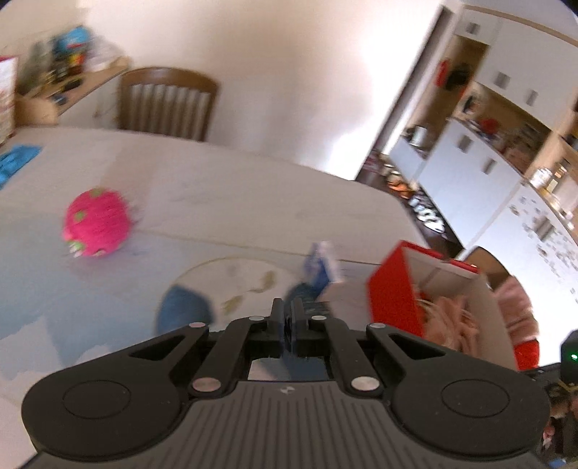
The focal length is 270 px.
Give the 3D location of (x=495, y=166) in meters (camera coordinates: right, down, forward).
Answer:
(1.688, -0.598, 1.638)

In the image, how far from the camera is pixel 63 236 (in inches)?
12.19

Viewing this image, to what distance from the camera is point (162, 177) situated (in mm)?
472

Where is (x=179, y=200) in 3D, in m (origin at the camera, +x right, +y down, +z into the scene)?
(-0.188, -0.071, 0.447)

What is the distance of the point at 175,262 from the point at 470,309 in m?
0.518

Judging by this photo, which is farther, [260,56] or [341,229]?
[260,56]

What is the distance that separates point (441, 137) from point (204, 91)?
2.304 m

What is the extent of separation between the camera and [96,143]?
1.580ft

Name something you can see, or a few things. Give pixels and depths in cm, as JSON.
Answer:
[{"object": "pink plush toy", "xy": [96, 227], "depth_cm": 28.1}, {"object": "small blue-and-white carton", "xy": [321, 267], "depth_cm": 39.0}]

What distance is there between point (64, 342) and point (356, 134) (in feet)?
4.794

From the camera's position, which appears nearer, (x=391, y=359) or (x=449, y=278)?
(x=391, y=359)

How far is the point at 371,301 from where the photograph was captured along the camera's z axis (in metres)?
0.421

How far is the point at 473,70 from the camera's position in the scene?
1960mm

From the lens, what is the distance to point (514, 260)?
4.739ft

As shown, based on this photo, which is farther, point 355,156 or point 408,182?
point 408,182

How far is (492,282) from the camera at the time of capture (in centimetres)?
67.6

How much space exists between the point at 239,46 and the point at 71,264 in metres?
1.094

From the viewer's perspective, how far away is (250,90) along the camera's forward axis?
1103 millimetres
